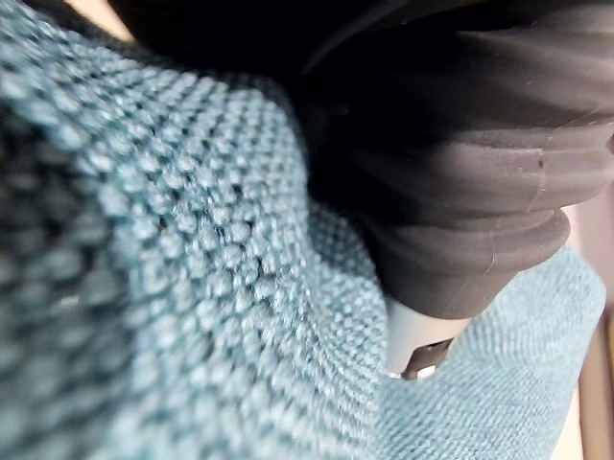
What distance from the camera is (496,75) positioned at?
6.0cm

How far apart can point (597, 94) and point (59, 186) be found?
0.095m

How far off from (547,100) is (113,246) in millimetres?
82

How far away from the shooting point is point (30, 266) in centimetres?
3.1

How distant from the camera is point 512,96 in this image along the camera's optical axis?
2.44 inches

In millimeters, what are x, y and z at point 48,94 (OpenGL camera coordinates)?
(-31, 18, -34)

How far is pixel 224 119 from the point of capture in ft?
0.201

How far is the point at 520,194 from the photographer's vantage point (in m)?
0.068

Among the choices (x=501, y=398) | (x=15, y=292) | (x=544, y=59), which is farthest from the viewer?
(x=501, y=398)

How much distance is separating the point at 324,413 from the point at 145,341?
0.040 m

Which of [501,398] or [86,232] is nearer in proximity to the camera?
[86,232]

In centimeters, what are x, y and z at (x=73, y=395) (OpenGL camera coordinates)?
(-2.4, -1.5, -3.0)

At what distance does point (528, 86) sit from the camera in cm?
6.1

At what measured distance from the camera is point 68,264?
3.3 centimetres

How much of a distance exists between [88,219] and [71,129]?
0.011 meters

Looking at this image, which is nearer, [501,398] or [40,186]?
[40,186]

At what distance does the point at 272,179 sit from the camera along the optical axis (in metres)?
0.065

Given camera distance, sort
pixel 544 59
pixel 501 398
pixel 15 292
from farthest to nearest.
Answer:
pixel 501 398, pixel 544 59, pixel 15 292

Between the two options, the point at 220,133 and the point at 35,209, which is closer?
the point at 35,209

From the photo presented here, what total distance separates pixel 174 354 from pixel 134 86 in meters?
0.043

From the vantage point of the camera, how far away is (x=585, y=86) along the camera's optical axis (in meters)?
0.061

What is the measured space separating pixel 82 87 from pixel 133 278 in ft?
0.088

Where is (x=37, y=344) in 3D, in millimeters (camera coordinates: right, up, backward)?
(-27, -10, -29)
